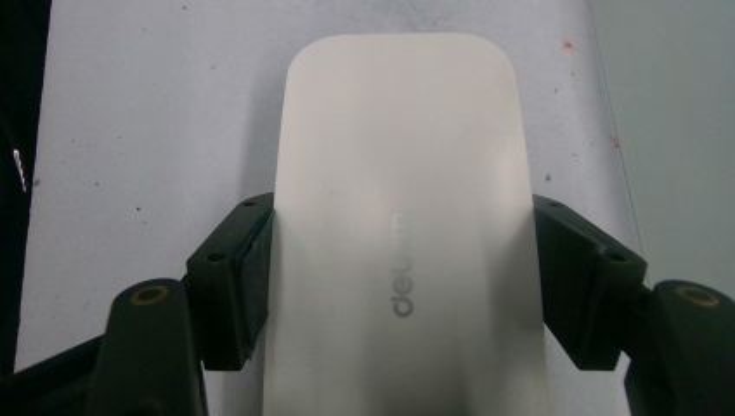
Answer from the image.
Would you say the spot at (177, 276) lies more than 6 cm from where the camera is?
Yes
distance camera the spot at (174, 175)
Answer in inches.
About 4.4 in
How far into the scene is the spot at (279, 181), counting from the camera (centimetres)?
About 8.7 cm
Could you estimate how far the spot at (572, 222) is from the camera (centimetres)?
About 8.0 cm
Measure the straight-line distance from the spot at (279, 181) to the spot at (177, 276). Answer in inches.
About 1.8 in
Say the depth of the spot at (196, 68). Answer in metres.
About 0.120 m
